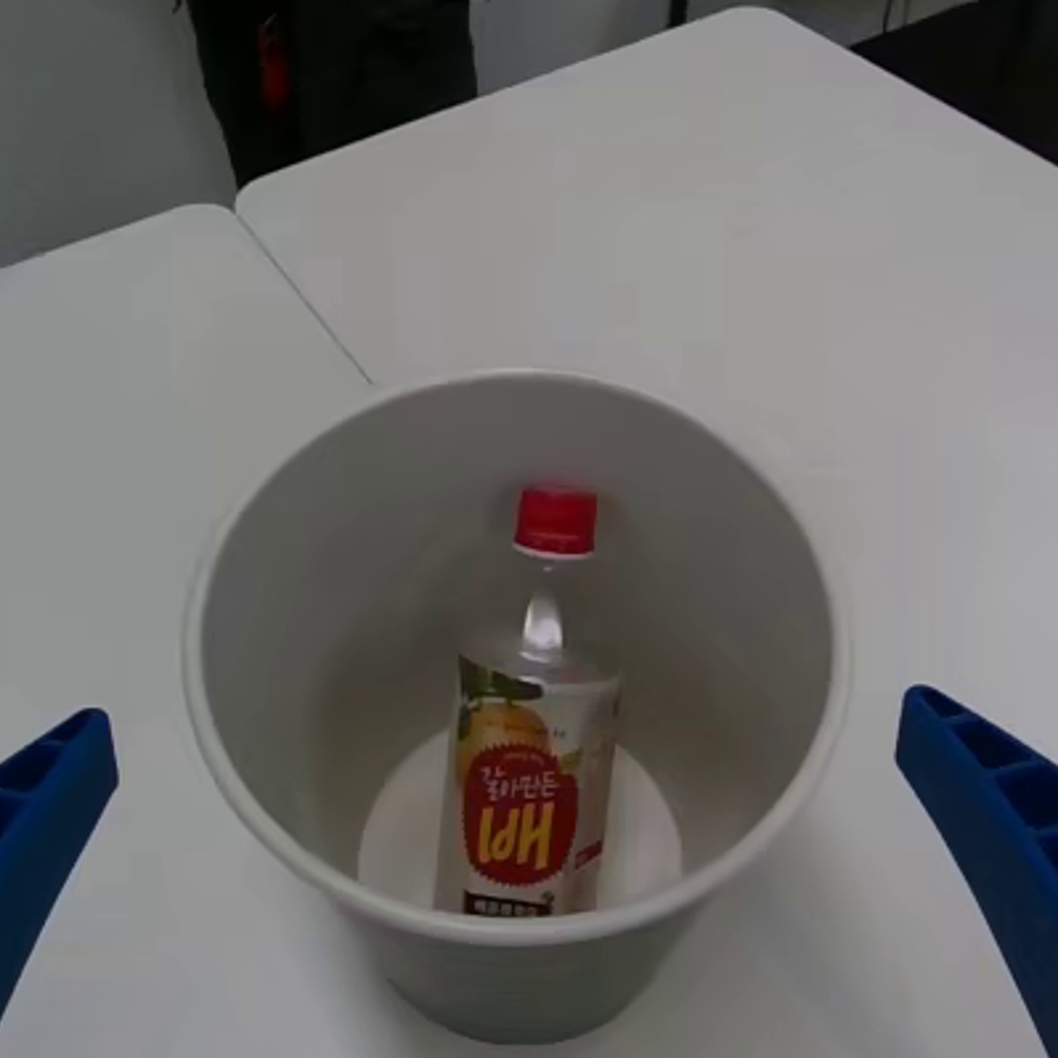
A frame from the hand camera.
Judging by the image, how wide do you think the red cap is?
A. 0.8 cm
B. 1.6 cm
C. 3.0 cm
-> C.
